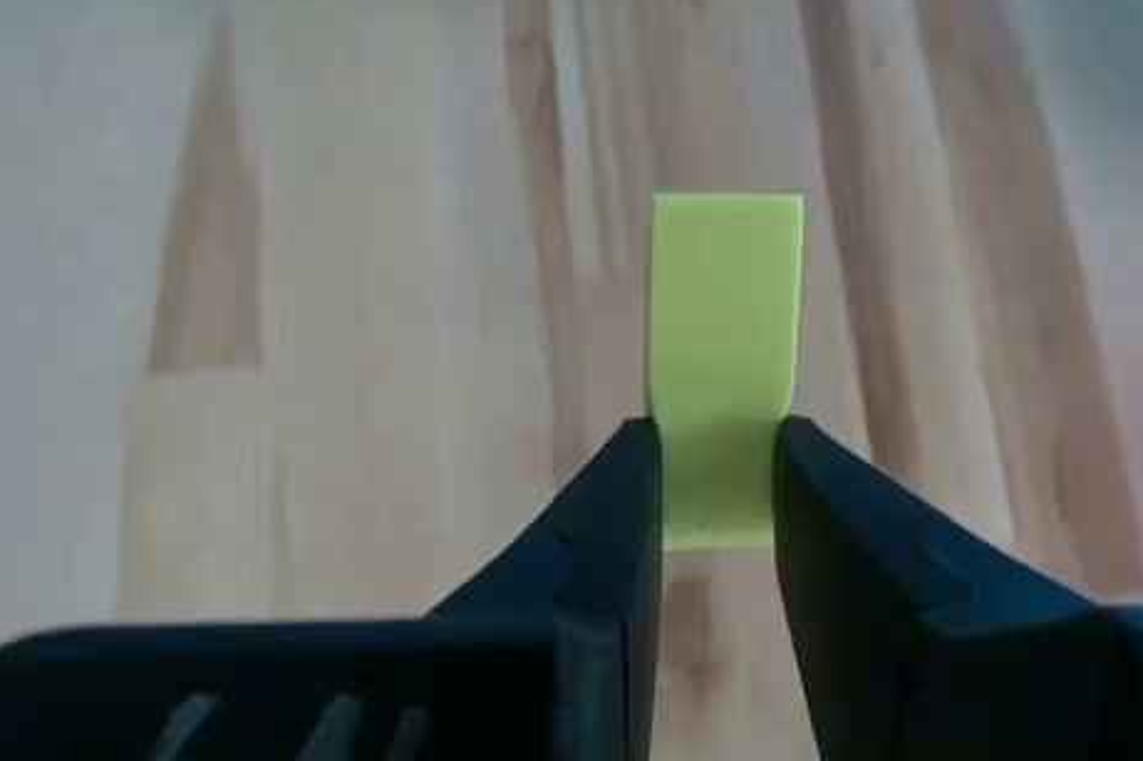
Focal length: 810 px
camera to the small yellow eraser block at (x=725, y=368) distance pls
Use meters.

0.095 m.

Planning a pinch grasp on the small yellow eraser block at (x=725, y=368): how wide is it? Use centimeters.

1.7 cm.

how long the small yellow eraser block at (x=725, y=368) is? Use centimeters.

4.3 cm.

